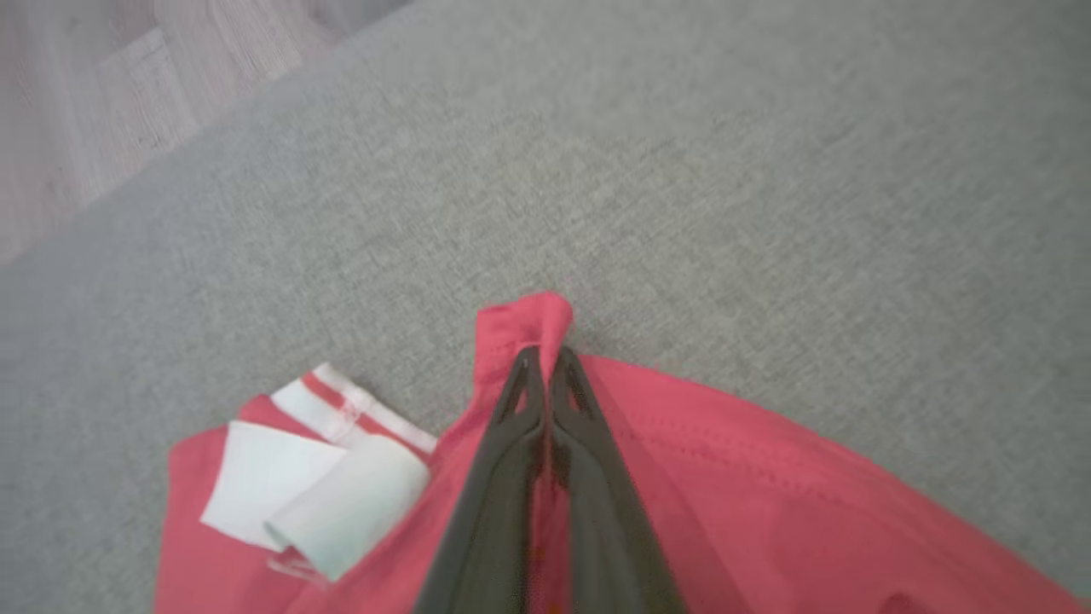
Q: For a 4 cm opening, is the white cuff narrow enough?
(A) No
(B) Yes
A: B
